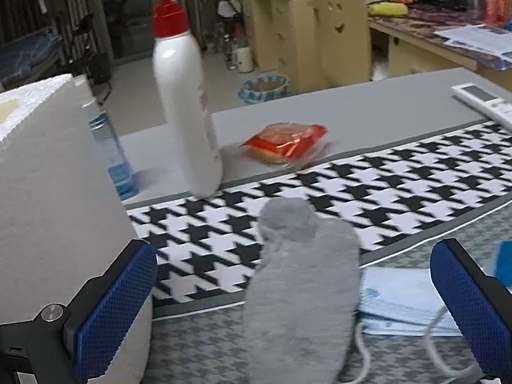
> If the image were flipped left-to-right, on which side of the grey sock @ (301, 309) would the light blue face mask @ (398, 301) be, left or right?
Left
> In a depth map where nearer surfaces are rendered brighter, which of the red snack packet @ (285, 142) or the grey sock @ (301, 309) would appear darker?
The red snack packet
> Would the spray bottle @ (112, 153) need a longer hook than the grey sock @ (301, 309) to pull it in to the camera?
Yes
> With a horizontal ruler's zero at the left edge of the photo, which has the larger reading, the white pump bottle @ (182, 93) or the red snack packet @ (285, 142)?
The red snack packet
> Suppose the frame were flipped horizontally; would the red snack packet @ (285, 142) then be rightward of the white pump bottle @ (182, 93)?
No
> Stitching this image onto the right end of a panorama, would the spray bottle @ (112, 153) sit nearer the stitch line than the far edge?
Yes
